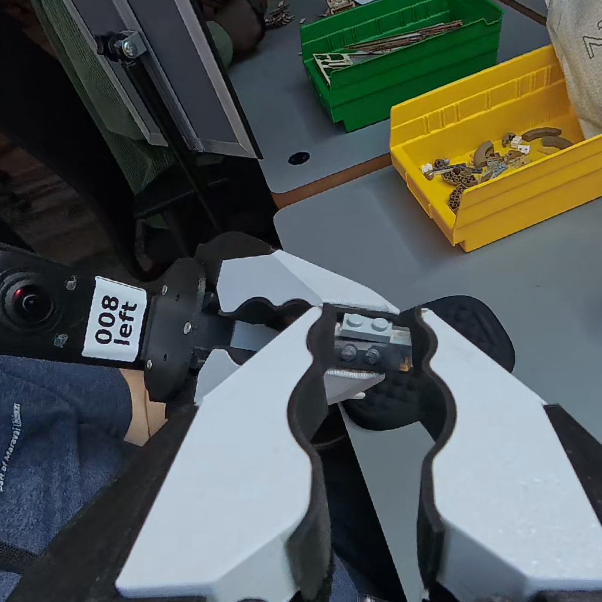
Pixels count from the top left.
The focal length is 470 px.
Guess how far the surface at (471, 475) is from the lens.
=> 2.8 inches.
The surface at (184, 92) or the surface at (306, 356), farther from camera?
=> The surface at (184, 92).
How far do you reckon the surface at (184, 92) is from the surface at (382, 291)?
=> 14.8 inches.
